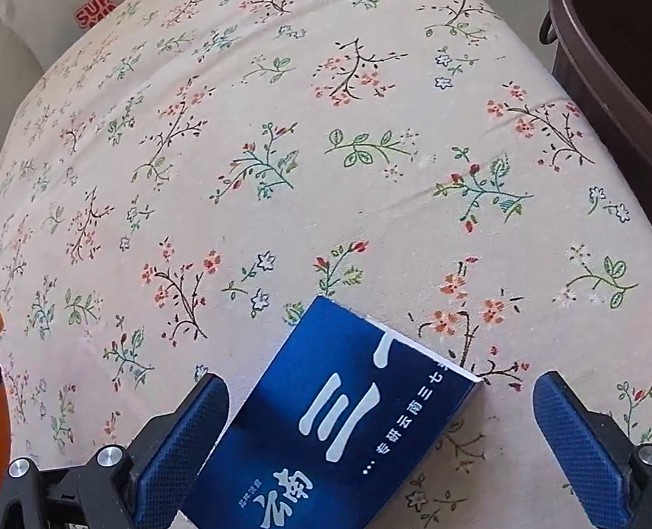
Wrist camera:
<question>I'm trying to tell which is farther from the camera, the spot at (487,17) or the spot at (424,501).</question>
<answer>The spot at (487,17).</answer>
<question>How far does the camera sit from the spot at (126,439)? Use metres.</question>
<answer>0.172 m.</answer>
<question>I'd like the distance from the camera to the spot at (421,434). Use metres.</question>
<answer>0.099 m.</answer>
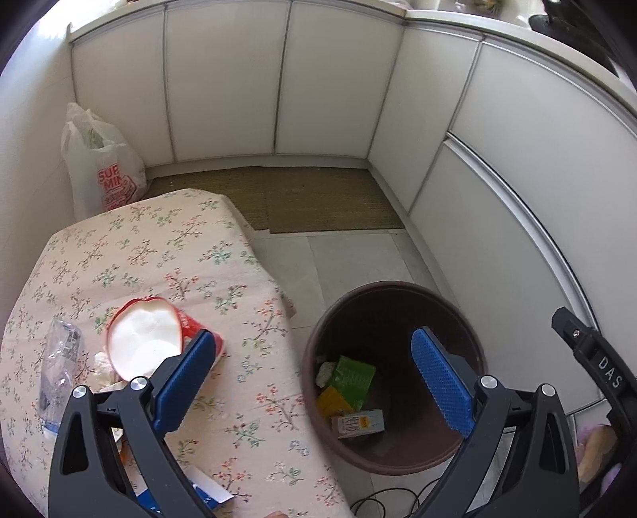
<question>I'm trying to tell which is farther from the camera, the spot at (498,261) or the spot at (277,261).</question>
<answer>The spot at (277,261).</answer>
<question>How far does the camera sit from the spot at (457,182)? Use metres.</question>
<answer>0.526 m.</answer>
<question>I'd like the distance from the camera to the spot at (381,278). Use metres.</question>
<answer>0.705 m.</answer>
